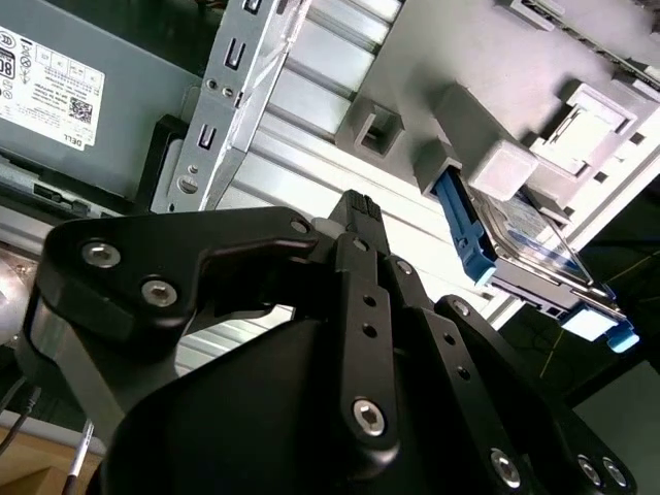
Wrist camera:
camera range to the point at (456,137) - 27cm
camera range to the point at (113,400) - 6cm
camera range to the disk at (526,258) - 24cm
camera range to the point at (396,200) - 39cm
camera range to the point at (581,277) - 26cm
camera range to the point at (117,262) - 7cm
